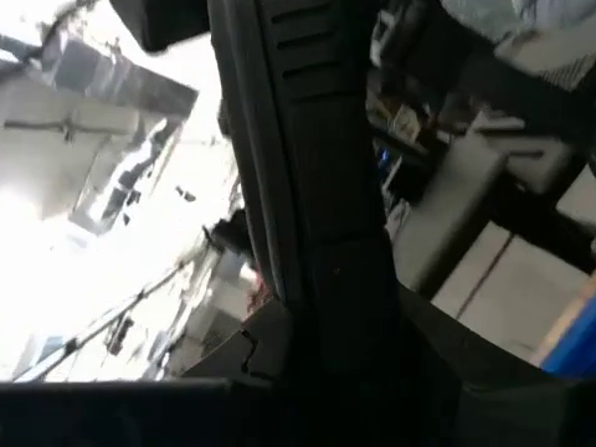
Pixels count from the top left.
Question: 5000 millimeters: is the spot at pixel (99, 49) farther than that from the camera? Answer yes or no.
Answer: no

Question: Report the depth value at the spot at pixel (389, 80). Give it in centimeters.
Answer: around 43.0 centimeters

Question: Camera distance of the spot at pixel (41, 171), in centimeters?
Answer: around 317.9 centimeters

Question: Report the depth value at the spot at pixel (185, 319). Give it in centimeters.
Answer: around 433.9 centimeters

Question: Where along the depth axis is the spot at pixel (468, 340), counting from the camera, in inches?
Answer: around 2.7 inches

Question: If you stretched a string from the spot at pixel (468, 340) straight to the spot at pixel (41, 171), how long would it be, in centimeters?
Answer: around 374.9 centimeters

